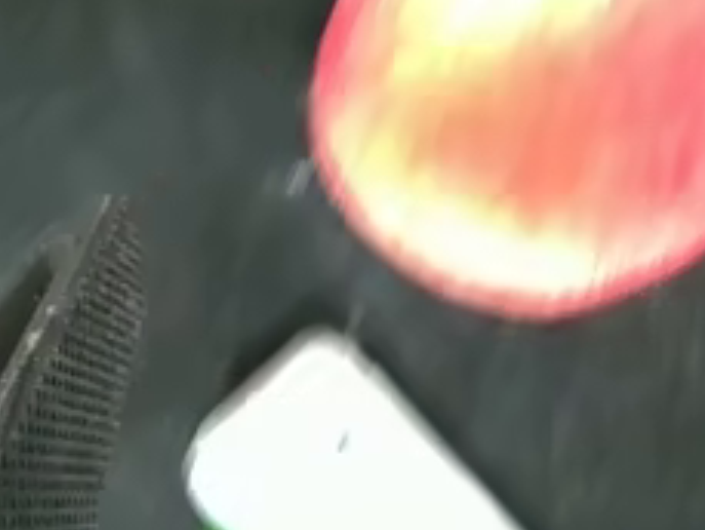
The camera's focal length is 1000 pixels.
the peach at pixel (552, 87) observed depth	13.3 centimetres
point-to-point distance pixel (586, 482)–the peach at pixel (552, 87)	12.4 centimetres
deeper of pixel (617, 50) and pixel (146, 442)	Pixel (146, 442)
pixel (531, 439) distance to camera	22.0 centimetres
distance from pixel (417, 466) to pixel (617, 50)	10.2 centimetres
